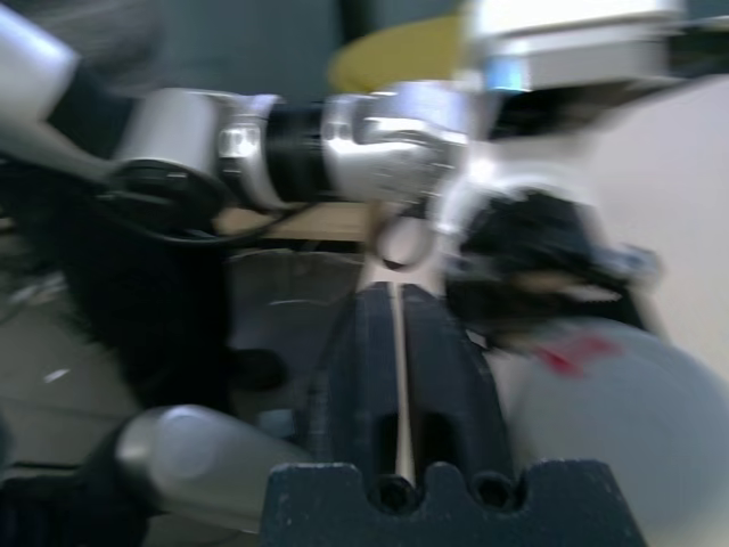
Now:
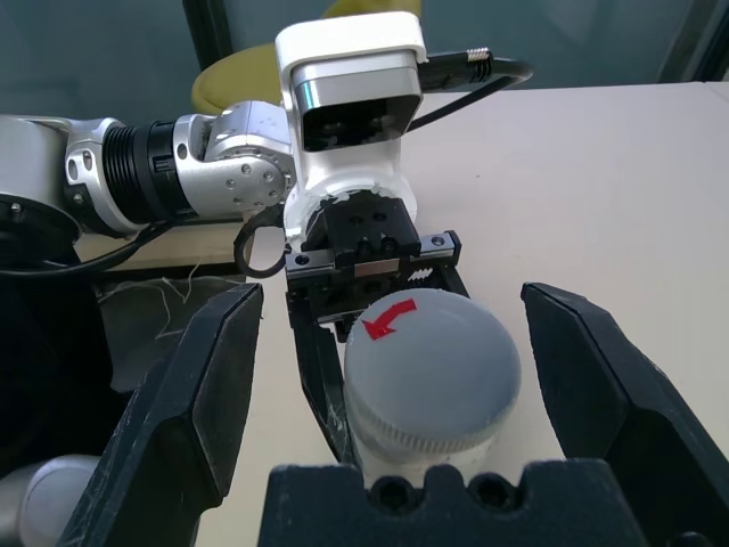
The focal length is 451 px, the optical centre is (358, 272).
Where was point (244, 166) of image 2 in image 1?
[404, 153]
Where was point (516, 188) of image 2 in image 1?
[694, 198]
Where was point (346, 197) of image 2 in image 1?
[523, 198]
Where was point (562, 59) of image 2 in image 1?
out of view
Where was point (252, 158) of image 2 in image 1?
[412, 145]
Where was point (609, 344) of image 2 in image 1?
on the gripper
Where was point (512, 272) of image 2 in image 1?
[682, 298]
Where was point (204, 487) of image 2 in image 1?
on the gripper
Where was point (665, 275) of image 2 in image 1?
out of view
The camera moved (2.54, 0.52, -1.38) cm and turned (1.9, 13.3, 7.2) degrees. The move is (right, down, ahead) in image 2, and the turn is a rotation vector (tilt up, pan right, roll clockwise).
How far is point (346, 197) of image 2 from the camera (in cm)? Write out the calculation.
In image 1: (523, 198)
Lens distortion: small
Corrected for the turn = (523, 198) rotated by (-1.9, -13.3, -7.2) degrees = (403, 204)
Parallax in x = 403 - 346 = 57 px
Pixels from centre = 403 - 358 = 45 px
Depth = (focal length × move right - pixels from centre × move ahead) / parallax = (451 × 2.54 - 45 × (-1.38)) / 57 = (1145.54 - (-62.1)) / 57 = 1207.64 / 57 = 21.2 cm
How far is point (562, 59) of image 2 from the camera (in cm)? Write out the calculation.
In image 1: out of view, so can't triangulate
Depth ≈ 126.9 cm
